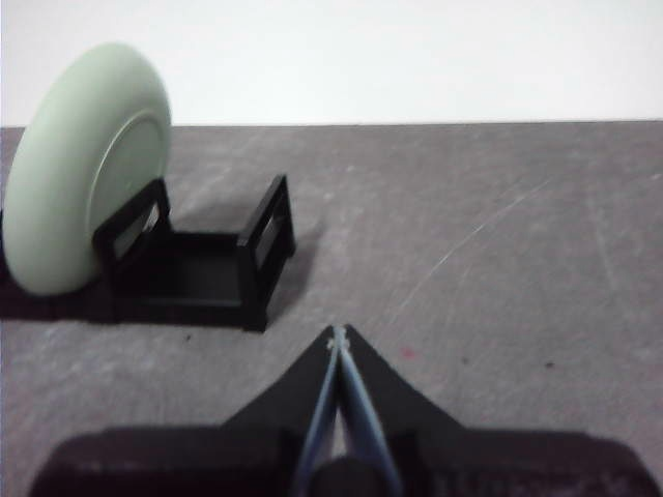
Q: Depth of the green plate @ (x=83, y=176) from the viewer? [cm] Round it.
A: approx. 29 centimetres
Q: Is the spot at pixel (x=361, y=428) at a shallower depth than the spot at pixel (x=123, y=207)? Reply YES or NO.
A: YES
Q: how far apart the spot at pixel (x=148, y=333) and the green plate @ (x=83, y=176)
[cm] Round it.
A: approx. 13 centimetres
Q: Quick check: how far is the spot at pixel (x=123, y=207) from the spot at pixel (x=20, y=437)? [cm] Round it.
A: approx. 17 centimetres
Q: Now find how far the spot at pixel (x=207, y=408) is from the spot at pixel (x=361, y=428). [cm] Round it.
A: approx. 22 centimetres
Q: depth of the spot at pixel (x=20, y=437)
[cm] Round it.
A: approx. 28 centimetres
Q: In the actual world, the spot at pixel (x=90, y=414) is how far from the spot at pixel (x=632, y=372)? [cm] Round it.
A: approx. 34 centimetres
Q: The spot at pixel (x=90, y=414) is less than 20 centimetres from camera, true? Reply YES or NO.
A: NO
